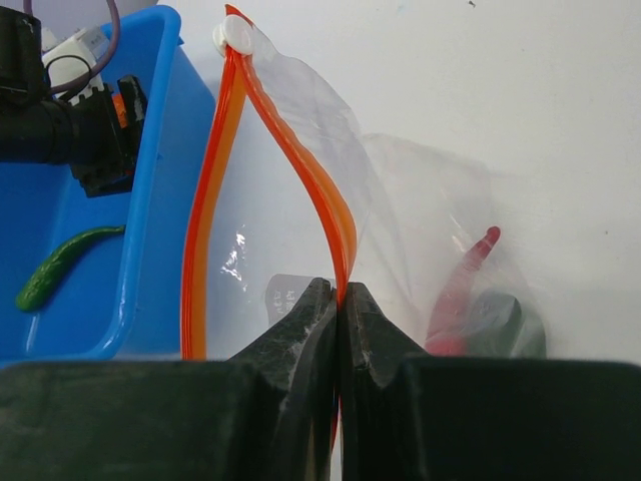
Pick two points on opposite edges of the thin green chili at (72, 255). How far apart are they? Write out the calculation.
True size ≈ 14.0 cm
Edges: (17, 308), (104, 226)
Apparent size = √((104 - 17)² + (308 - 226)²) = 120 px
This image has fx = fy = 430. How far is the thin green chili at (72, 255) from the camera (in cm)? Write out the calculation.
Depth = focal length × true size / apparent size = 430 × 14.0 / 120 = 50.2 cm
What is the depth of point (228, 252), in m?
0.474
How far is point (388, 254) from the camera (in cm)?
39.3
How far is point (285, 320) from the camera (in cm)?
10.7
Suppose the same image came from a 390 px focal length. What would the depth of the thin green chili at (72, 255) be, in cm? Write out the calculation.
Depth = focal length × true size / apparent size = 390 × 14.0 / 120 = 45.5 cm
